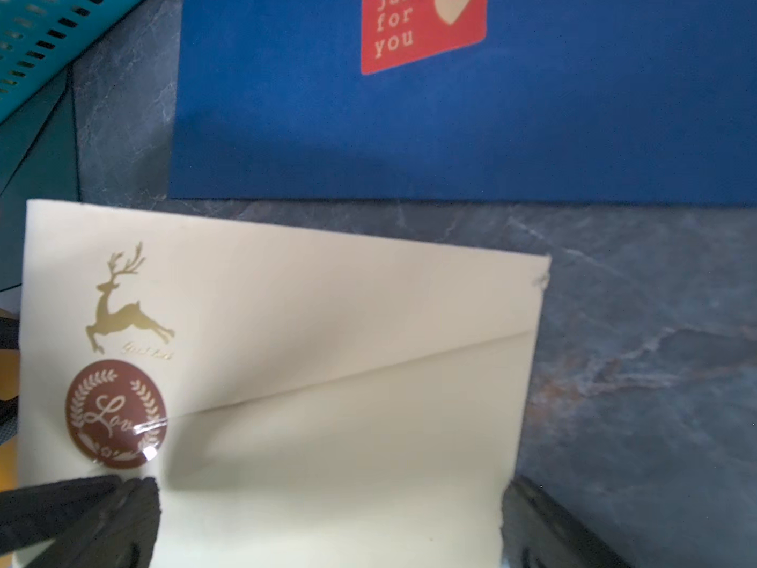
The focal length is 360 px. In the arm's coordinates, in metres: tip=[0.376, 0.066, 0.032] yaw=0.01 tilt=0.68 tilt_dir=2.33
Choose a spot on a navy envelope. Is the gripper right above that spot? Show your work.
Navy envelope: pixel (640, 85)
Where the gripper would land: (355, 472)
Error right in the image ≈ 0.069 m
Error up in the image ≈ 0.096 m
Image right, in the arm's axes = (cos(yaw), sin(yaw)) = (cos(0.01), sin(0.01)) = (1.000, 0.010)
Image up, in the arm's axes = (-sin(yaw), cos(yaw)) = (-0.010, 1.000)
Move = error right * image right + error up * image up = 0.069 * (1.000, 0.010) + 0.096 * (-0.010, 1.000) = (0.068, 0.097) m
Goal = tip + move = (0.376, 0.066) + (0.068, 0.097) = (0.444, 0.163) m
Length of the move = sqrt(0.068^2 + 0.097^2) = 0.118 m
Lined up (within 0.02 m)? 0.118 >= 0.02, so no
